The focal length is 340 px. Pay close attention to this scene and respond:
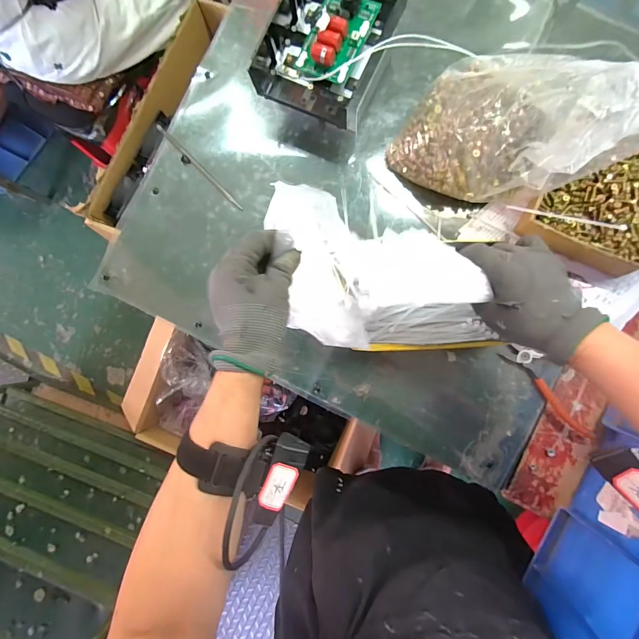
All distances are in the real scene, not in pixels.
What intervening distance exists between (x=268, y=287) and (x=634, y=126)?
0.355 metres

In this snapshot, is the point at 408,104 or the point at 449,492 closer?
the point at 408,104

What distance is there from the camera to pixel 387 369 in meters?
0.472

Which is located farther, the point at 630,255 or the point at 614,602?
the point at 630,255

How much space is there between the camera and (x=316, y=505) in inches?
23.15

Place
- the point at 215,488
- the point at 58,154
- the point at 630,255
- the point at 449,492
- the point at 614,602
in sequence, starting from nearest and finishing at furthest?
the point at 215,488
the point at 614,602
the point at 630,255
the point at 449,492
the point at 58,154

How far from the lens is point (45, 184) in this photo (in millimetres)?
1356

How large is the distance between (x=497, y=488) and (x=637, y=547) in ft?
0.440

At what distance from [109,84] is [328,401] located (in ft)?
3.077

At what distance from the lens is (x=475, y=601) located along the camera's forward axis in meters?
0.340

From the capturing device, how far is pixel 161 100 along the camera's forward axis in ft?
2.296

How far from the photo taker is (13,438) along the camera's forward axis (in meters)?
0.965

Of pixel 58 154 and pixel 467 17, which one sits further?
pixel 58 154

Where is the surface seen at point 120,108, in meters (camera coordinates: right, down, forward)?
(-0.549, -0.582, 0.908)

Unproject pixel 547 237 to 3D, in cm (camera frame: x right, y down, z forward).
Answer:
(28.0, -10.1, 41.5)

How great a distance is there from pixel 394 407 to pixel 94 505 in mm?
816

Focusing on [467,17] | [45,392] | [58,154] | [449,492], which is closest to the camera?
[467,17]

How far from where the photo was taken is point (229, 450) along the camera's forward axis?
10.58 inches

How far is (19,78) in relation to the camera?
75.2 centimetres

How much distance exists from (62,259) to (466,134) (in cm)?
162.6

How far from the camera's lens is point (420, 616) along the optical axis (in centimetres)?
31.9

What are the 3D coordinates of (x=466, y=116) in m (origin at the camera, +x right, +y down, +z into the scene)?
(0.178, -0.246, 0.402)

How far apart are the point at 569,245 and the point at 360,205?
26.6 centimetres
